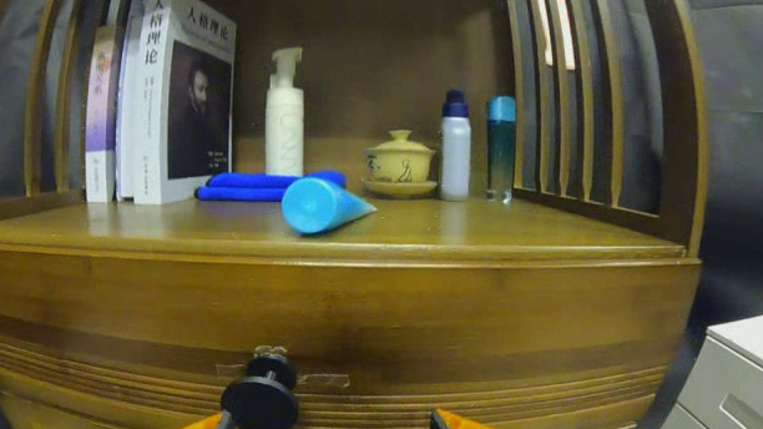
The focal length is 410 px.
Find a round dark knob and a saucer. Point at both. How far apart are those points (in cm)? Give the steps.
Round dark knob: pixel (257, 397), depth ≈ 17.0 cm
Saucer: pixel (390, 188), depth ≈ 41.2 cm
Difference in the image plane ≈ 17.4 cm
Depth difference = 41.2 - 17.0 = 24.2 cm
Straight-line distance = √(difference in the image plane² + depth difference²) = √(17.4² + 24.2²) = 29.8 cm
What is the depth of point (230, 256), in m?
0.197
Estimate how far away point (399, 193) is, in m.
0.414
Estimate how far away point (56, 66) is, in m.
0.326
